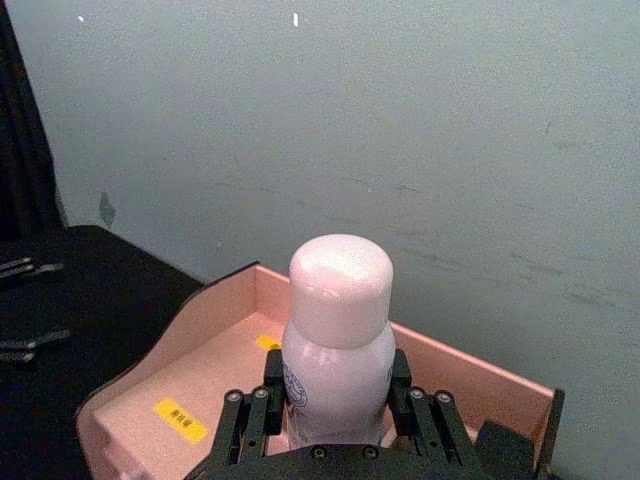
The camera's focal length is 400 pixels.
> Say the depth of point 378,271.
12.1 centimeters
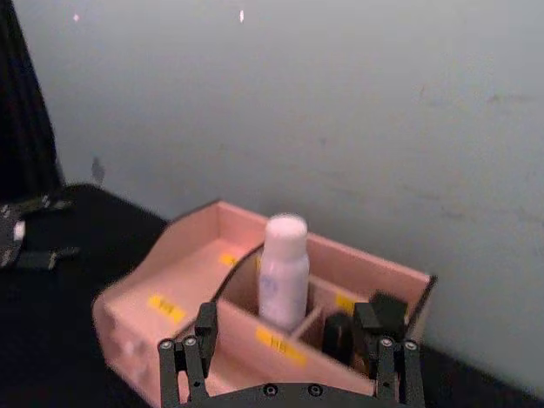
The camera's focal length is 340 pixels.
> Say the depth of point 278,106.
44.8 centimeters
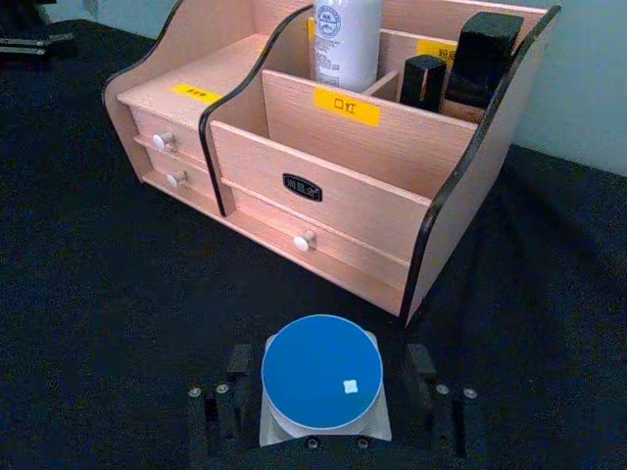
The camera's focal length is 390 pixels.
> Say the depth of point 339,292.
26.8 centimeters
